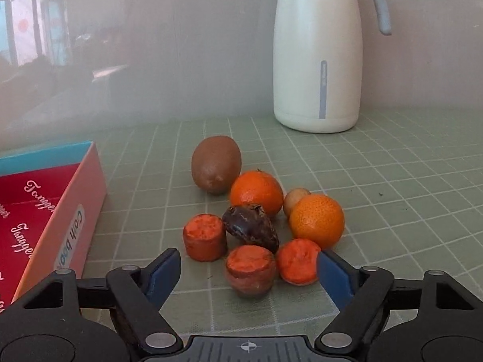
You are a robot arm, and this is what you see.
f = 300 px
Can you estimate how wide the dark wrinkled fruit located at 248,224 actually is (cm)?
3.6 centimetres
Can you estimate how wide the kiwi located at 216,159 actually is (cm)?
4.4 centimetres
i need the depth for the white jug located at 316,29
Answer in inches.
12.8 inches
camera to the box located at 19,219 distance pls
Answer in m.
0.235 metres
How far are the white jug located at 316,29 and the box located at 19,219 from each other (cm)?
39.6 centimetres
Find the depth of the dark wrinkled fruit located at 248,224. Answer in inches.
7.2 inches
